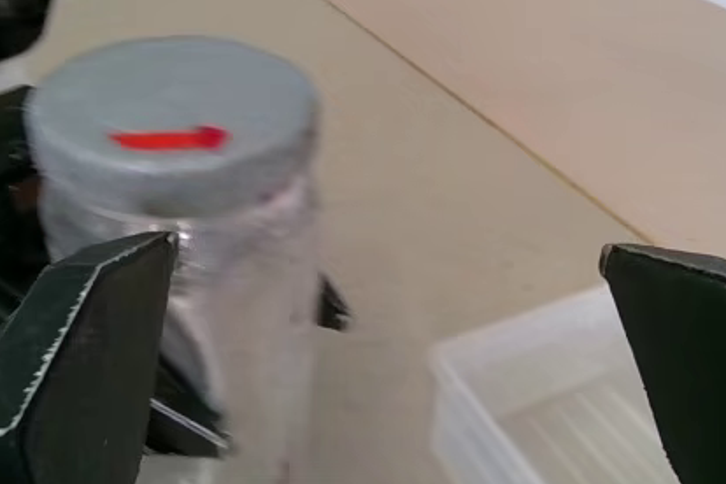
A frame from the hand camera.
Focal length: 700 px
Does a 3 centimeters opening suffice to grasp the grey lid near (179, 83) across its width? no
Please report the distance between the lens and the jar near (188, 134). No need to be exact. Roughly 11 centimeters.
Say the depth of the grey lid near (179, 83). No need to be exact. Around 12 centimeters.
